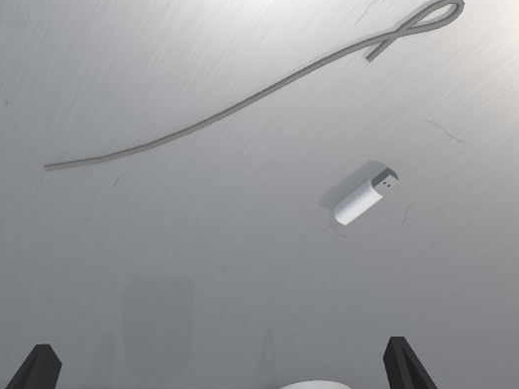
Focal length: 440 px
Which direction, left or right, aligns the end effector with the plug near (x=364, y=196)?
right
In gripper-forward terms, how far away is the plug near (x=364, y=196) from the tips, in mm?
121 millimeters
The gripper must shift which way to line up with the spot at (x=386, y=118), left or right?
right
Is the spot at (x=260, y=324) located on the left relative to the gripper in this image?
nope
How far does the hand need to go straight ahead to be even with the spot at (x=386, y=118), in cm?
13.2 centimeters
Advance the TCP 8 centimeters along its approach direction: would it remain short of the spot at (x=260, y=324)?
yep
